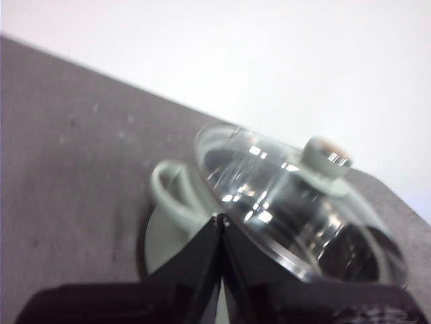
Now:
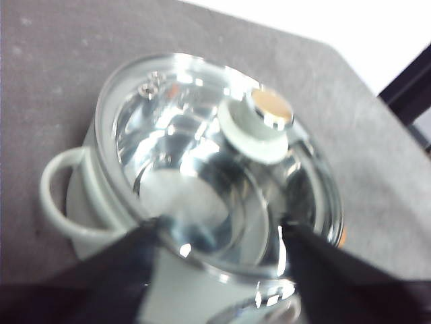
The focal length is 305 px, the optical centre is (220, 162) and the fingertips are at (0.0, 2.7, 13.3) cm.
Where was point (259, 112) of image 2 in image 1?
[323, 152]
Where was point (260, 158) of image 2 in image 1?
[326, 188]
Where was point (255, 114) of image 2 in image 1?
[321, 154]
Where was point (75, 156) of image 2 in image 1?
[174, 170]
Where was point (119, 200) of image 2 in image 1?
[207, 188]
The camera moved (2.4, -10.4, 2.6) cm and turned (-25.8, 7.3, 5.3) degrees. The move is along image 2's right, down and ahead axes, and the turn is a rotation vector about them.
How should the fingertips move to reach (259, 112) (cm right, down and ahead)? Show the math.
Match in image 1: (323, 152)
Lens distortion: small
Corrected for the turn = (323, 152) rotated by (25.8, -7.3, -5.3) degrees = (283, -4)
Disparity in y = -4 - 112 = -116 px
Pixels from centre = -4 - 162 = -166 px
Depth = (focal length * move down - pixels from centre * move ahead) / disparity = (305 * (-10.4) - (-166) * 2.6) / (-116) = (-3172 - (-431.6)) / (-116) = -2740.4 / (-116) = 23.6 cm
Right of the camera = (x - centre x) * depth / focal length = (259 - 220) * 23.6 / 305 = 3.0 cm
Down from the camera = (y - centre y) * depth / focal length = (112 - 162) * 23.6 / 305 = -3.9 cm
Offset = (right, down, depth) - fingertips = (3.0, -3.9, 23.6) - (0.0, 2.7, 13.3) = (3.0, -6.6, 10.3) cm
Between the fingers? no
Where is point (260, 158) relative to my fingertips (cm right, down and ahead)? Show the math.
Match in image 1: (326, 188)
Lens distortion: small
Corrected for the turn = (326, 188) rotated by (25.8, -7.3, -5.3) degrees = (285, 38)
Disparity in y = 38 - 158 = -120 px
Pixels from centre = 38 - 162 = -124 px
Depth = (focal length * move down - pixels from centre * move ahead) / disparity = (305 * (-10.4) - (-124) * 2.6) / (-120) = (-3172 - (-322.4)) / (-120) = -2849.6 / (-120) = 23.7 cm
Right of the camera = (x - centre x) * depth / focal length = (260 - 220) * 23.7 / 305 = 3.1 cm
Down from the camera = (y - centre y) * depth / focal length = (158 - 162) * 23.7 / 305 = -0.3 cm
Offset = (right, down, depth) - fingertips = (3.1, -0.3, 23.7) - (0.0, 2.7, 13.3) = (3.1, -3.0, 10.4) cm
Between the fingers? no
